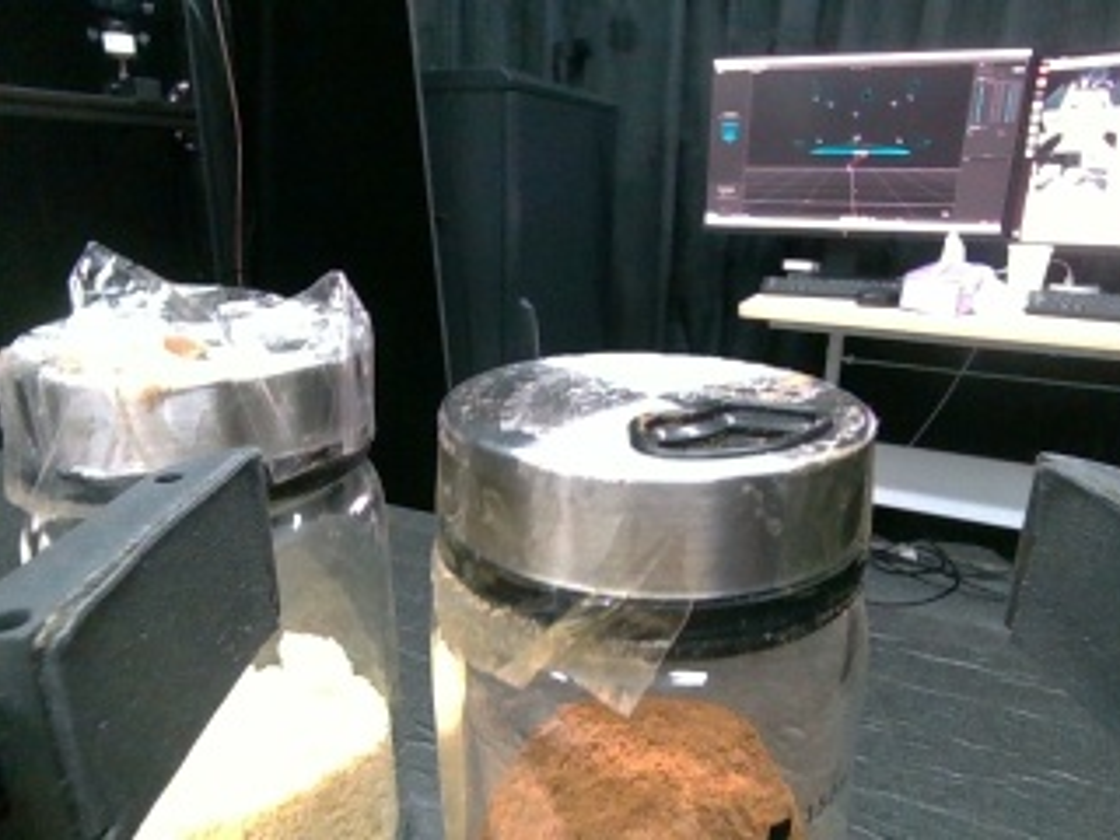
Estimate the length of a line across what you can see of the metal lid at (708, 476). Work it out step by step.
True span: about 4.8 cm
Endpoints: (439, 476), (869, 476)
Span in the image = 869 - 439 = 430 px
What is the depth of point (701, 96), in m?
1.897
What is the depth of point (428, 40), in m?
2.157
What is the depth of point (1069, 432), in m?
1.609
